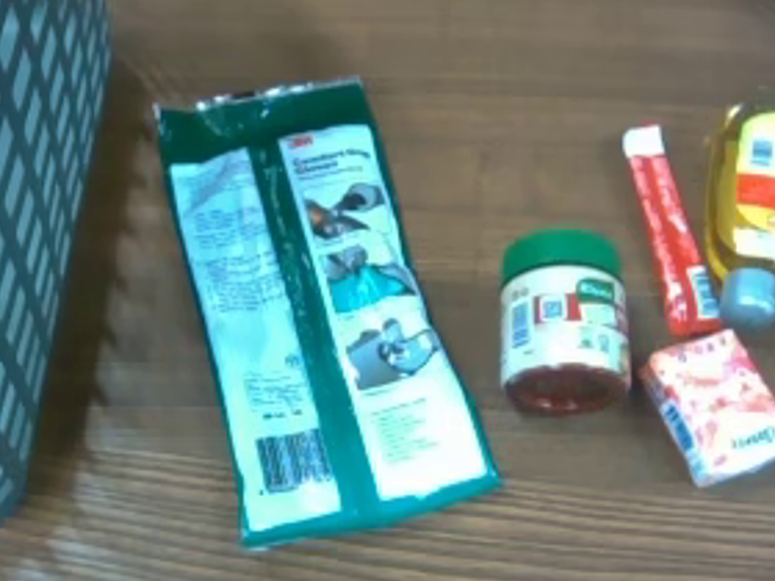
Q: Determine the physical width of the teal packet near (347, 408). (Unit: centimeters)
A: About 12.5 centimetres.
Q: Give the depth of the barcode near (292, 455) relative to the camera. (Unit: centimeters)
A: About 47.4 centimetres.
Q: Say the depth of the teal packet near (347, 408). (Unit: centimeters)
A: 48.8 centimetres or so.
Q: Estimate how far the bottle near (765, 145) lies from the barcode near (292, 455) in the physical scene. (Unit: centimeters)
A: Around 34.1 centimetres, point to point.
